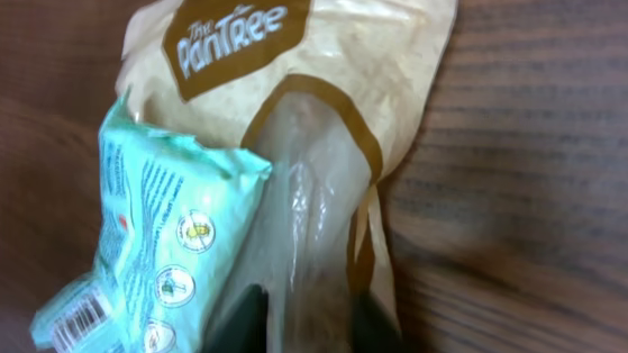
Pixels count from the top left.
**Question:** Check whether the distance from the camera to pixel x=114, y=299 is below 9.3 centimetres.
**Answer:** No.

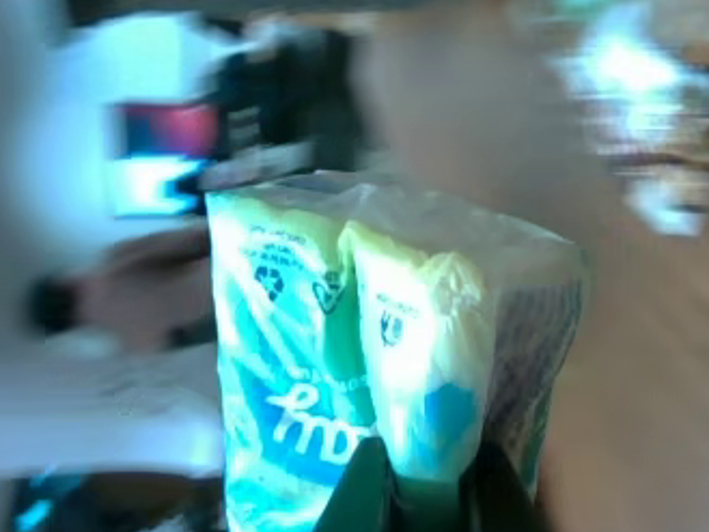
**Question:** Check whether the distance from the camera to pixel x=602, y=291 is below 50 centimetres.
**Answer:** Yes.

